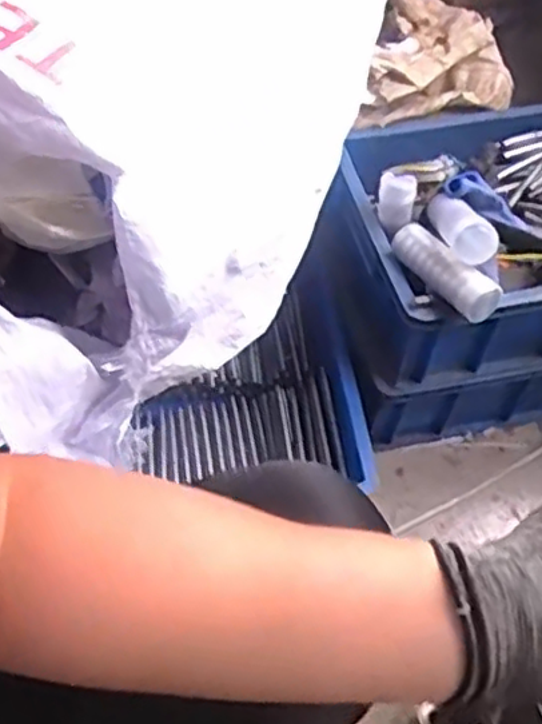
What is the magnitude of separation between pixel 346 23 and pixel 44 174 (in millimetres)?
439

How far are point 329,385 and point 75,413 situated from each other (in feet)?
1.171

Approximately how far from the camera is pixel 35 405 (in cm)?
69.6

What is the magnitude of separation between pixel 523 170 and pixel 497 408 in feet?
1.007

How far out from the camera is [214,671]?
1.265 feet

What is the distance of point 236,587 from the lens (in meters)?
0.374

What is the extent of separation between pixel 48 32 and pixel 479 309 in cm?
47.4

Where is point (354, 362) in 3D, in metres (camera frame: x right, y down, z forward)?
(0.100, -0.002, 0.956)

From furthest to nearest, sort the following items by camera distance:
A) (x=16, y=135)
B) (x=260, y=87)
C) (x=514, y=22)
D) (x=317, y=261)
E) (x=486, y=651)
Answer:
(x=514, y=22), (x=317, y=261), (x=260, y=87), (x=16, y=135), (x=486, y=651)

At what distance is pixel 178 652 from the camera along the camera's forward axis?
382mm

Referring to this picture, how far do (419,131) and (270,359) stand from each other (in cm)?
35.3

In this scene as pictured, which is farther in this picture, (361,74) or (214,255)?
(361,74)

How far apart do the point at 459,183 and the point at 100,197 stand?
396 mm

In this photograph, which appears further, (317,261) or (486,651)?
(317,261)

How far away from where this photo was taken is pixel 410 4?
3.503 ft

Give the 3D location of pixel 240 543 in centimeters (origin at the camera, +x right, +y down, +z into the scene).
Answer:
(-1.5, 8.5, 38.2)

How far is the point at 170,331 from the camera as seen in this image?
0.706m

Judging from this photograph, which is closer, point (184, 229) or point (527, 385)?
point (184, 229)

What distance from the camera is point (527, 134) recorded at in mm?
1017

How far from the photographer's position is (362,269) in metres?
0.926

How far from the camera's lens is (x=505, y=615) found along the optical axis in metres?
0.366

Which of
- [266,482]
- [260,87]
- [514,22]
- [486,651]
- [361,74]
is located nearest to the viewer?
[486,651]

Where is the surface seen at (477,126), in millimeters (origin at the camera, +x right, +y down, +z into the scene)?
(269, -310, 1015)
